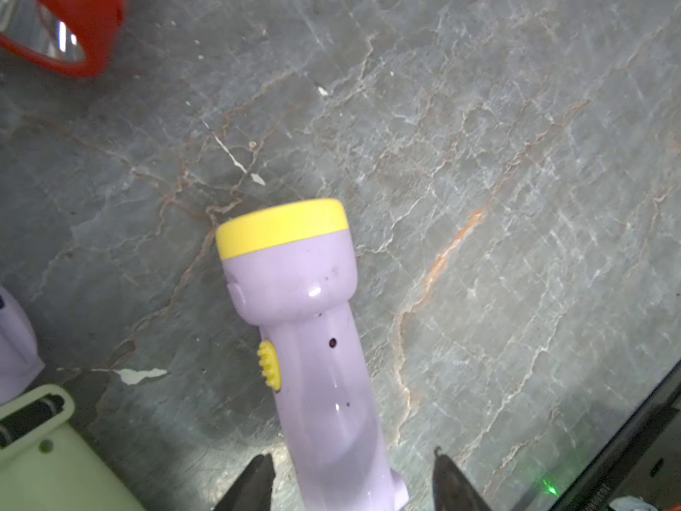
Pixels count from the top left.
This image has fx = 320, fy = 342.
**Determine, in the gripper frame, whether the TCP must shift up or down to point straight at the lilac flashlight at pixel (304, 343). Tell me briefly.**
Move up.

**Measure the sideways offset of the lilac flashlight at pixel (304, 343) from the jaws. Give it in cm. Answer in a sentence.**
Laterally, the lilac flashlight at pixel (304, 343) lies away from the gripper tips by 1.6 centimetres to the left.

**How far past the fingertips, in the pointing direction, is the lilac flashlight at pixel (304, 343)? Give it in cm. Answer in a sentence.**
The axial distance from the jaws to the lilac flashlight at pixel (304, 343) is 2.4 centimetres.

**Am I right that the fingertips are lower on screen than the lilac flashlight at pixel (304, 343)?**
Yes.

